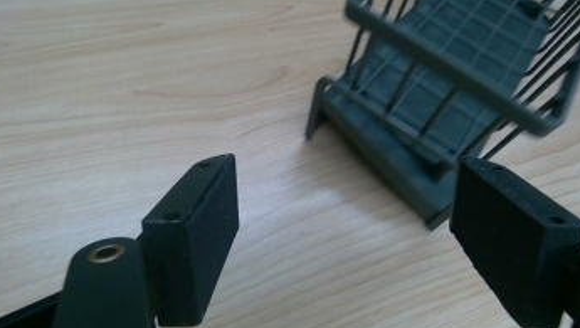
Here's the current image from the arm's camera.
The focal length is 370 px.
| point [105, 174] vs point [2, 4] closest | point [105, 174] |
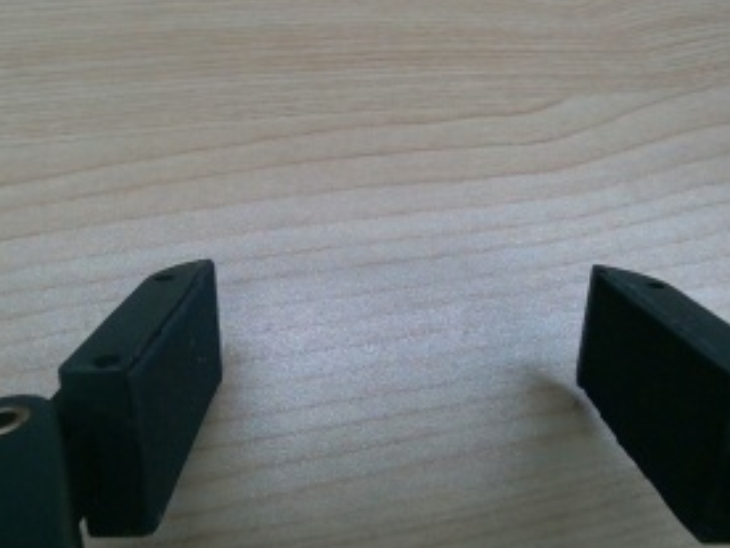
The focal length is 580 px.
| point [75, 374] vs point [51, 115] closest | point [75, 374] |
